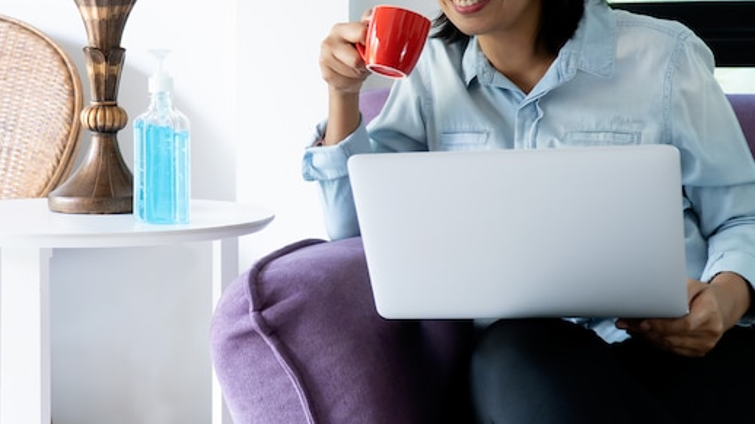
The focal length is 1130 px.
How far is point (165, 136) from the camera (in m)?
1.476
